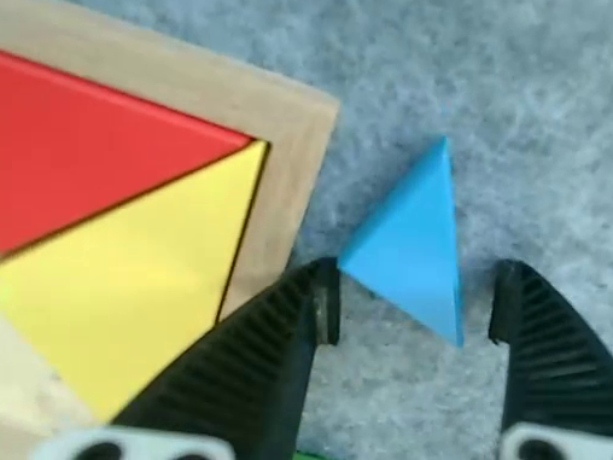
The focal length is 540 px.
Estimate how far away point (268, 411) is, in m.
0.082
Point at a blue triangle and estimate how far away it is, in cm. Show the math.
Pixel: (413, 242)
Edges: (343, 250), (456, 241)
Size in the image = √((456 - 343)² + (250 - 241)²) = 113 px
Actual size ≈ 2.3 cm
Distance = focal length · actual size / size in the image = 540 · 2.3 / 113 = 11.0 cm
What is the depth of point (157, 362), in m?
0.120
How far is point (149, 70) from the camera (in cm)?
9.6
